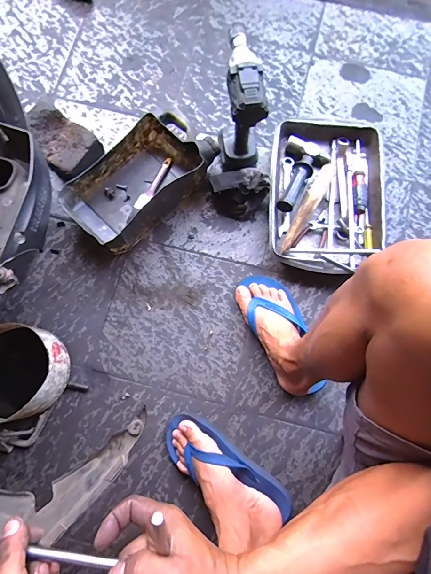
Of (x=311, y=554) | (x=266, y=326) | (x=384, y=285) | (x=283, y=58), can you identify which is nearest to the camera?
(x=384, y=285)

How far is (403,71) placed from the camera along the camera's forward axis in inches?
33.74

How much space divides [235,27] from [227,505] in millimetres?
810

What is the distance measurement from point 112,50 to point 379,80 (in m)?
0.70

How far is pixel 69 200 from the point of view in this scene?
2.336ft

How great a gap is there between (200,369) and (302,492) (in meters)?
0.30

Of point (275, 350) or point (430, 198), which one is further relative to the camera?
point (430, 198)

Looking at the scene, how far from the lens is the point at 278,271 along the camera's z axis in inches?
28.19

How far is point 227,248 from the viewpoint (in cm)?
72.6

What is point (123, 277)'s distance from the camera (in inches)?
27.85

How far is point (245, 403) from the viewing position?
0.66 metres

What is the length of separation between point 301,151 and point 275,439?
0.64 metres

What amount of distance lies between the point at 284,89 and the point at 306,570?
0.93 metres

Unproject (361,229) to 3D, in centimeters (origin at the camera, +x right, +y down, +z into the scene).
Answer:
(32.1, -12.7, 71.3)

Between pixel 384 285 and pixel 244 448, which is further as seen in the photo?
pixel 244 448

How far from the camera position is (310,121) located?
757 mm

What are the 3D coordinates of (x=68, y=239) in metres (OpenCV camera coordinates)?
(-0.326, -0.106, 0.721)

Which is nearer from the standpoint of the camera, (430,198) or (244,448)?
(244,448)

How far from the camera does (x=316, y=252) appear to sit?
68.6 centimetres

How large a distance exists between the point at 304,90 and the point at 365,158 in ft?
0.81

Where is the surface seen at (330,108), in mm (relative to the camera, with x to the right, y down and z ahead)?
(288, -450, 816)

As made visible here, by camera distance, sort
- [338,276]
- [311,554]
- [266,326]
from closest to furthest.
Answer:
[311,554], [266,326], [338,276]

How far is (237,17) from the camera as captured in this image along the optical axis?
0.88 metres
